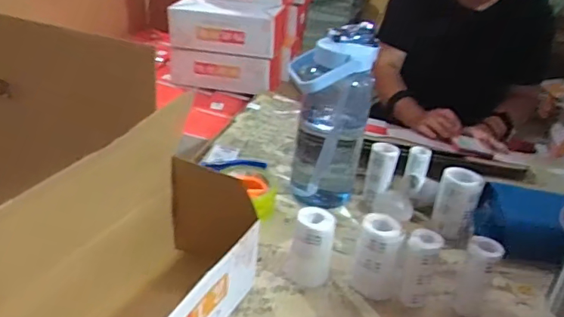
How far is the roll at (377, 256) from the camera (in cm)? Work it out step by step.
Edge pixels: (387, 214), (366, 298)
Real span ≈ 11.2 cm
Apparent span = √((387 - 366)² + (298 - 214)²) = 87 px
Focal length ≈ 510 px
Distance from the camera = focal length · real span / apparent span = 510 · 11.2 / 87 = 65.7 cm
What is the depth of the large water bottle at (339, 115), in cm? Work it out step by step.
Edge pixels: (343, 25), (322, 208)
Real span ≈ 29.4 cm
Apparent span = √((343 - 322)² + (208 - 25)²) = 184 px
Distance from the camera = focal length · real span / apparent span = 510 · 29.4 / 184 = 81.5 cm
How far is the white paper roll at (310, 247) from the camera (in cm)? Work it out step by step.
Edge pixels: (321, 208), (303, 286)
Real span ≈ 10.5 cm
Apparent span = √((321 - 303)² + (286 - 208)²) = 80 px
Distance from the camera = focal length · real span / apparent span = 510 · 10.5 / 80 = 66.9 cm
